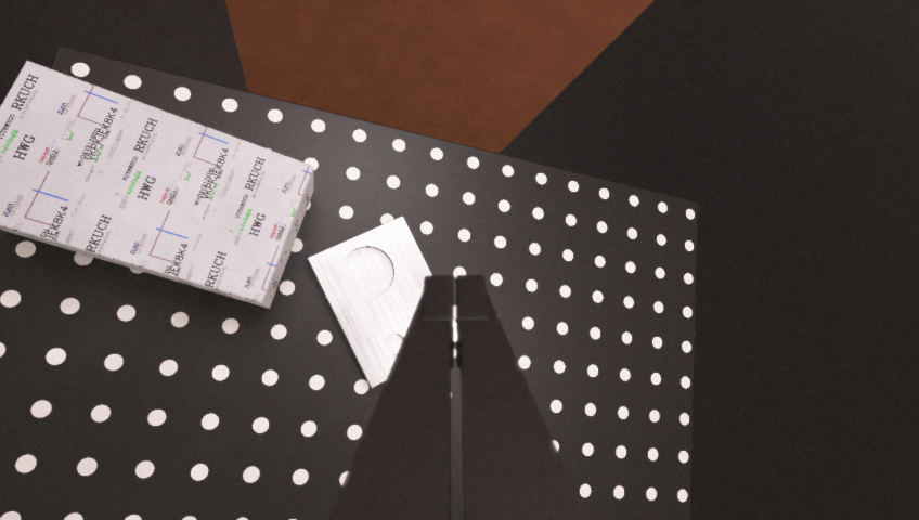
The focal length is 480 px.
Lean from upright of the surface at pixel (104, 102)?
About 90 degrees

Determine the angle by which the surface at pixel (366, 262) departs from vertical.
About 90 degrees

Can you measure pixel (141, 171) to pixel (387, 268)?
About 19 cm

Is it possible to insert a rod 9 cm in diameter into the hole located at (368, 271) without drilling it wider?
No

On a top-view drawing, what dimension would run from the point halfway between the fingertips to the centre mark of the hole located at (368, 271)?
About 5 cm

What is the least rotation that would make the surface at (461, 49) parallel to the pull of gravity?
About 0 degrees

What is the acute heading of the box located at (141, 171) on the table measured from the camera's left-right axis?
About 16 degrees

